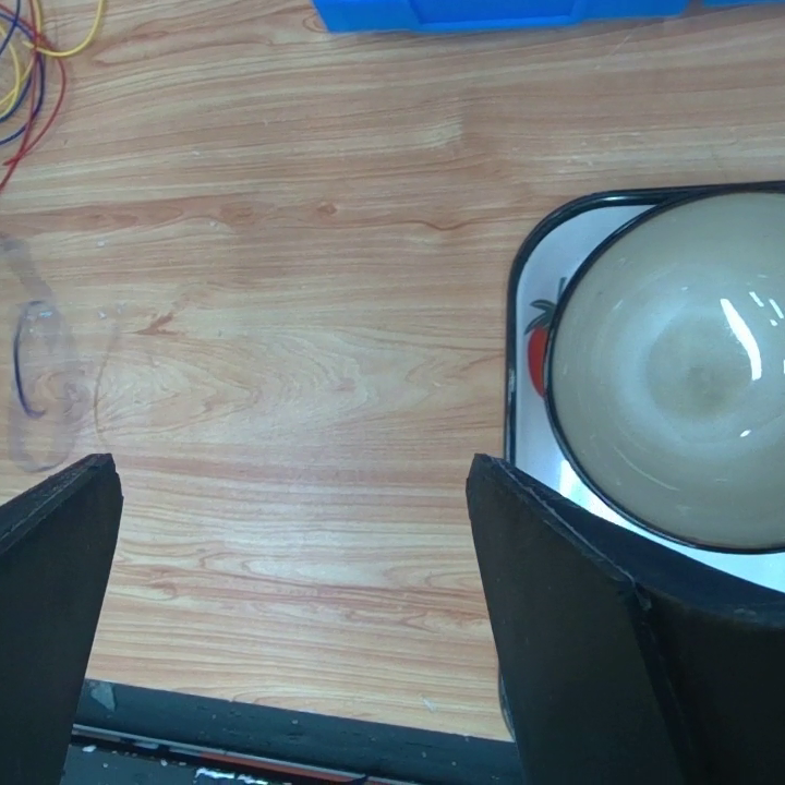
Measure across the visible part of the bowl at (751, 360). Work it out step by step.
Real size ≈ 12.6 cm
Edge pixels: (755, 191), (755, 551)
Apparent size = 551 - 191 = 360 px
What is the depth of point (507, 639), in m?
0.120
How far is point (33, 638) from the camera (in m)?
0.101
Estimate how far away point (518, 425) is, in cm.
31.7
